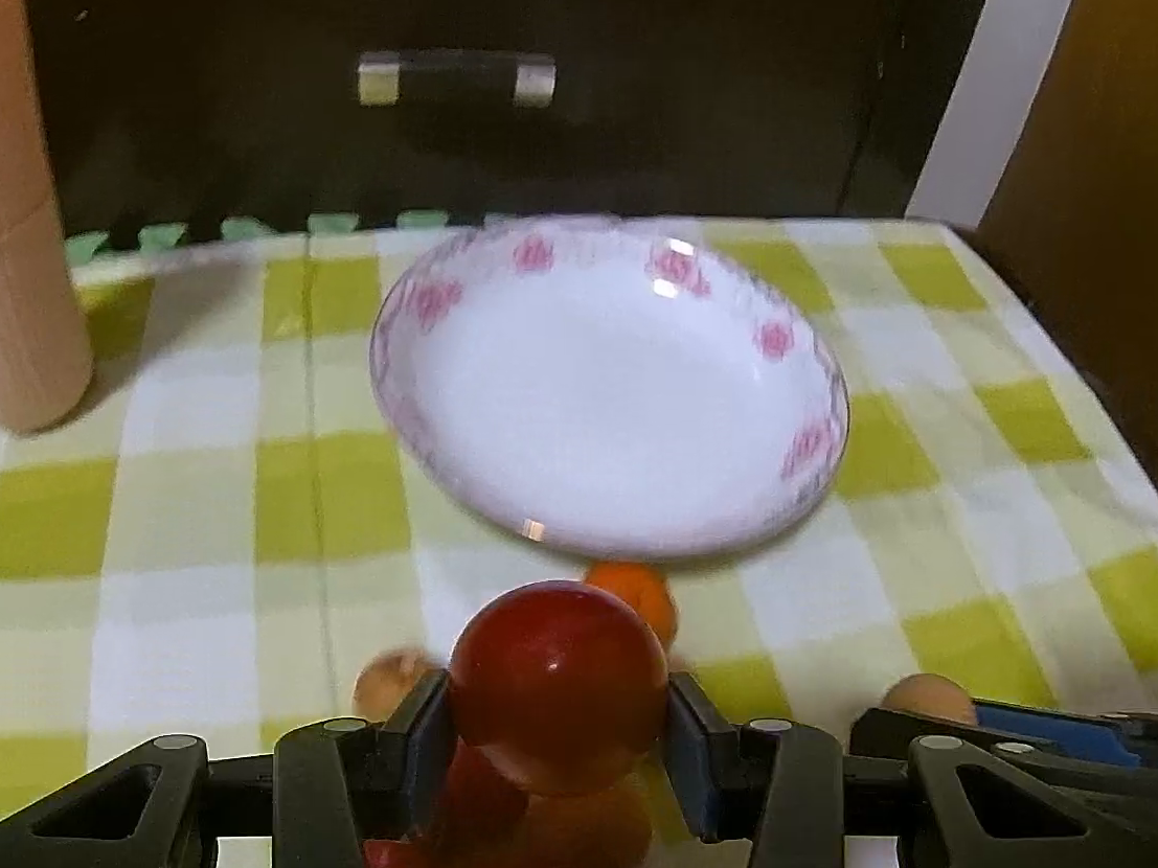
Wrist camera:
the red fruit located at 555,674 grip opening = 0.038 metres
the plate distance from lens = 0.311 metres
